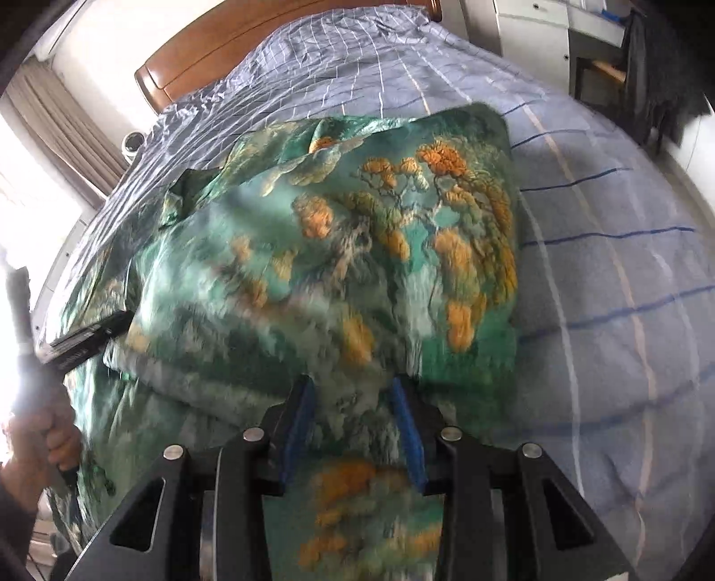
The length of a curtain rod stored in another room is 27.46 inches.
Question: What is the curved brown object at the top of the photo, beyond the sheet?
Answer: It is the headboard of a bed.

Question: How far does the spot near (357, 250) lie from the point of view of this shot? [centimeters] Tell me briefly.
Answer: Approximately 11.8 centimeters.

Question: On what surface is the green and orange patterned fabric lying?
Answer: The fabric is lying on a bed covered with a striped sheet.

Question: As seen in the photo, which lies farther from the camera: the point at (155, 205) or the point at (409, 295)? Tell me briefly.
Answer: That would be the point at (155, 205).

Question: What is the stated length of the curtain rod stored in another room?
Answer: The stated length of the curtain rod is 27.46 inches.

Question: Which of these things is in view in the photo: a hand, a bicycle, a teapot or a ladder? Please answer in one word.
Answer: Hand

